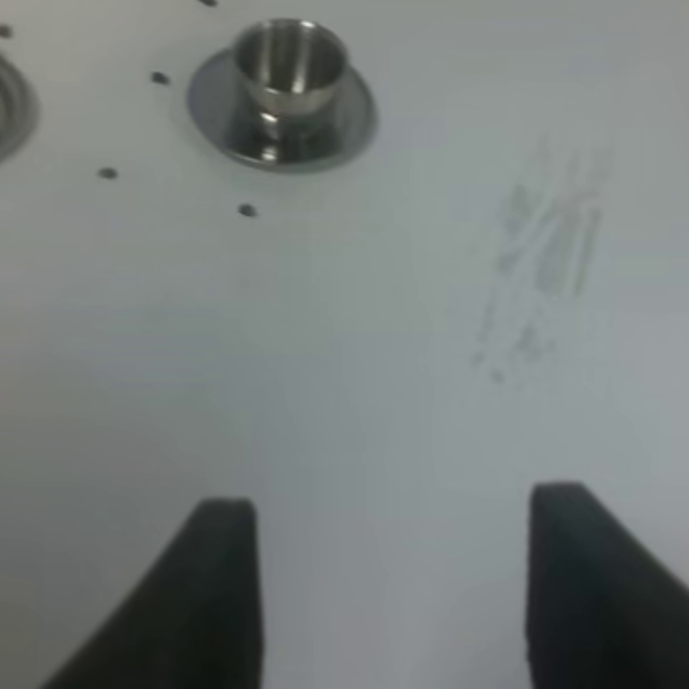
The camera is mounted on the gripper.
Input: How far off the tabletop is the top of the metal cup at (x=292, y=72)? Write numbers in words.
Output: Four centimetres.
